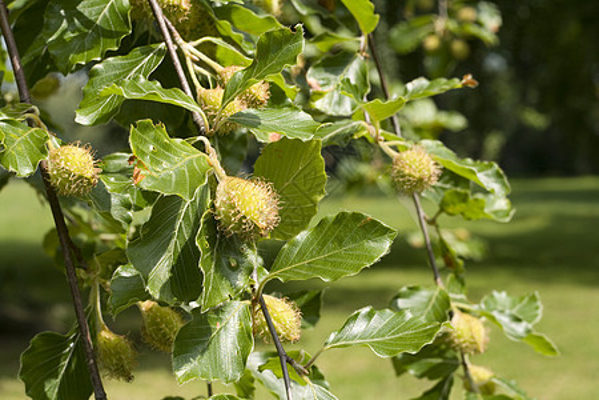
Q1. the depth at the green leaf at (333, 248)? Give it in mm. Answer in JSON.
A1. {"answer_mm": 445}

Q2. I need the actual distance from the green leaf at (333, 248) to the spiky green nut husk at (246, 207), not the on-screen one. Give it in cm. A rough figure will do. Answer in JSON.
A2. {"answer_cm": 5}

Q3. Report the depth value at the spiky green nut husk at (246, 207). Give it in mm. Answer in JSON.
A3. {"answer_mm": 410}

